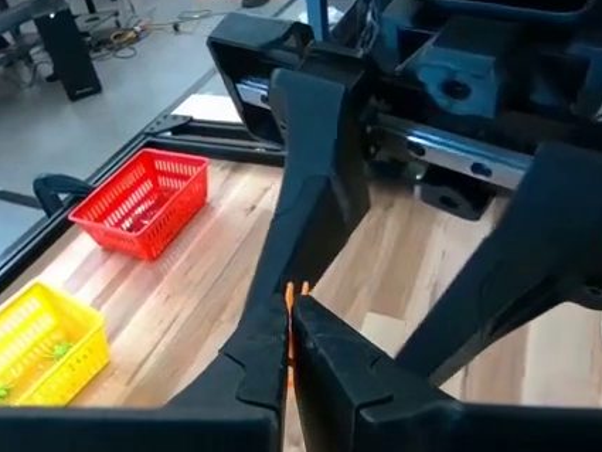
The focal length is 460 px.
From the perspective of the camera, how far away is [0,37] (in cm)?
309.0

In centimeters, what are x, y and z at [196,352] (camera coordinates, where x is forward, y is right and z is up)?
(42.2, -9.9, -11.9)

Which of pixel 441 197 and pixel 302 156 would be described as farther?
pixel 441 197

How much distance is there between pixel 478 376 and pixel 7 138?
3166mm

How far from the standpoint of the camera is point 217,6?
4061 mm

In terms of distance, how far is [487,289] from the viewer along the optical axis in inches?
4.24

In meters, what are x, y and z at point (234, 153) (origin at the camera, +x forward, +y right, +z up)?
(0.662, -0.098, 0.104)

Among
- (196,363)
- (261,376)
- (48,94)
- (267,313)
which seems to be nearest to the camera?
(261,376)

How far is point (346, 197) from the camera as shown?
0.486 feet

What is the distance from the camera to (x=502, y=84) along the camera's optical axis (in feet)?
0.41

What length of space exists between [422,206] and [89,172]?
2181 mm

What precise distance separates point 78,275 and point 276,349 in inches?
20.13

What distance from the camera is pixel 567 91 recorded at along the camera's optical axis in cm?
12.7

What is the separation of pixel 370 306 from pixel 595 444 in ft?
1.35

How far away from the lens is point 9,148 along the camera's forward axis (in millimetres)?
2632

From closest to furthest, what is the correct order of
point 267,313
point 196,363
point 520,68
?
point 267,313 → point 520,68 → point 196,363

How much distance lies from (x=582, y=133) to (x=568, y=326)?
0.35m

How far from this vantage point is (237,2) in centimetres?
408.6

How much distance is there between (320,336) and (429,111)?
3.46 inches

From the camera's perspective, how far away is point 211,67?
311.9 centimetres

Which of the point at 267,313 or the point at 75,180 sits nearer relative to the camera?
the point at 267,313

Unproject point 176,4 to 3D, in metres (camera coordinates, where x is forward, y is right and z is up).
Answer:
(4.219, -1.169, 2.064)

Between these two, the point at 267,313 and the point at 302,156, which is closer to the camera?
the point at 267,313
